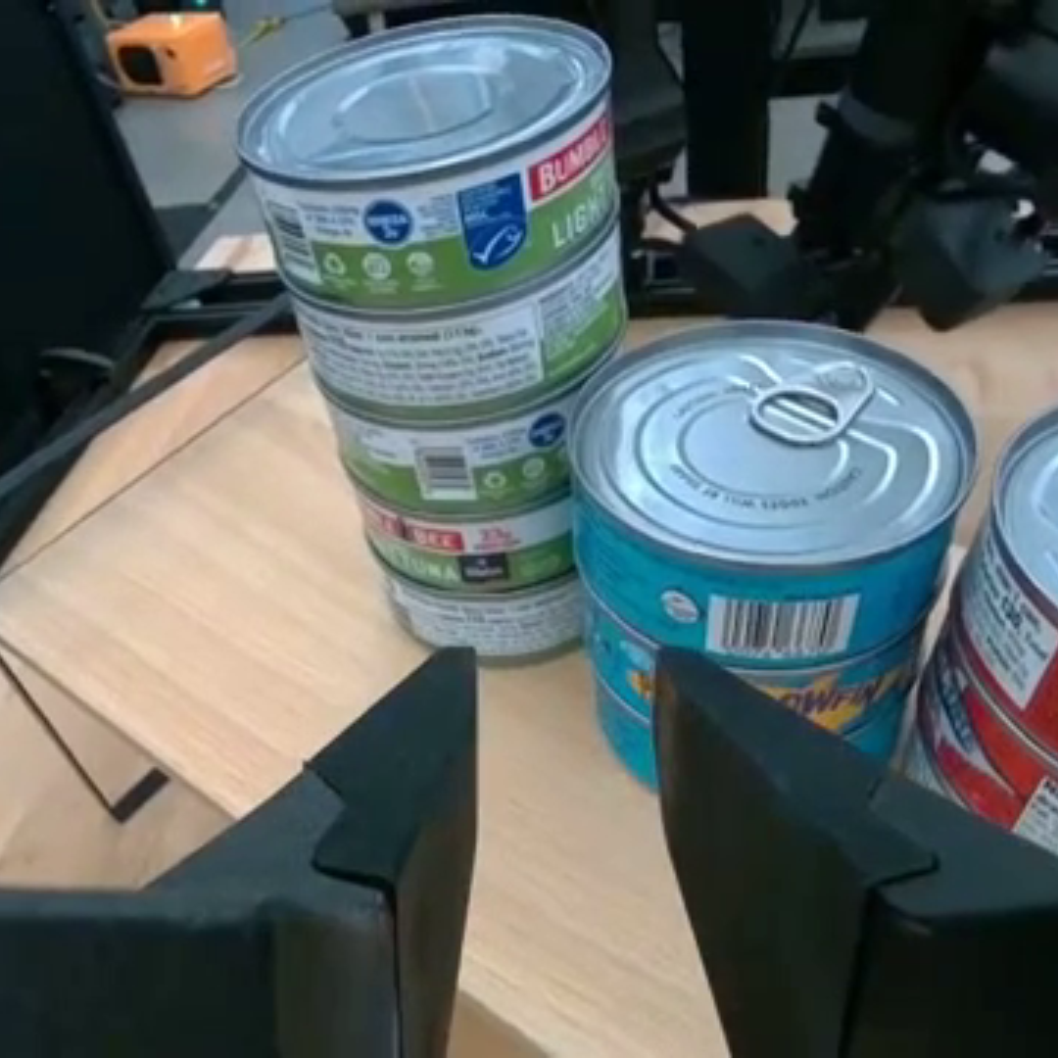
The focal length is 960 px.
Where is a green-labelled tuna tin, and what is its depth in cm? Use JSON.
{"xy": [424, 142], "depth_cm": 19.7}
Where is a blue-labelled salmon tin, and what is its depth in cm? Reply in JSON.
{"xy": [771, 451], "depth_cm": 20.8}
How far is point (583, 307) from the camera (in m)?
0.222
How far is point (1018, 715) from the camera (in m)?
0.176
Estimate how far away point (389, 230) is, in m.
0.197
